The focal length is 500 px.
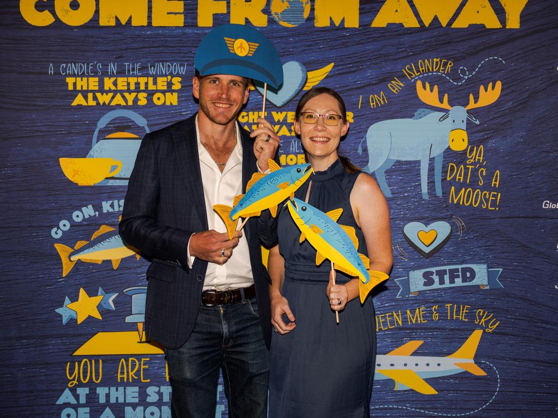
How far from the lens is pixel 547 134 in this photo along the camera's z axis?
2697mm

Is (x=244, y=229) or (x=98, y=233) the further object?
(x=98, y=233)

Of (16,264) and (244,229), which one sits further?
(16,264)

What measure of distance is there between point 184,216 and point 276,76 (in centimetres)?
68

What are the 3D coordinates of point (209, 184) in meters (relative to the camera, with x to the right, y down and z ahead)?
(-0.28, -0.10, 2.02)

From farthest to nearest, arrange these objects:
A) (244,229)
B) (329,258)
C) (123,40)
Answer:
(123,40) > (244,229) > (329,258)

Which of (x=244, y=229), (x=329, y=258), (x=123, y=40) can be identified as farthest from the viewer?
(x=123, y=40)

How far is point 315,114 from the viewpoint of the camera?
186 cm

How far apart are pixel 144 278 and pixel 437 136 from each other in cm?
173

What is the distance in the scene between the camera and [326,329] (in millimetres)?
1795

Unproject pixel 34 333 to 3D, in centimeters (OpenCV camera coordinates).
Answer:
(-128, 65, 261)

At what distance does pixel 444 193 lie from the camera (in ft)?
8.81

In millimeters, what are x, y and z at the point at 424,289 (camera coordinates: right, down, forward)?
(788, 434, 2699)

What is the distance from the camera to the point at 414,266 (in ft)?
8.83

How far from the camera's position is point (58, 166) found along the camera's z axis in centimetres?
259

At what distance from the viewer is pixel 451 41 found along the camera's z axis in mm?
2660

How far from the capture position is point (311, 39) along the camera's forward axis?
2613 mm

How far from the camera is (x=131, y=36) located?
8.42 ft

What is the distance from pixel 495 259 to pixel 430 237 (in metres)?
0.38

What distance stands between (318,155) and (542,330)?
1.80m

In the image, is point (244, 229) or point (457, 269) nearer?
point (244, 229)

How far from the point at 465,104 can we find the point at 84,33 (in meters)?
2.03

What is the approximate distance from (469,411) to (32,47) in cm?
302
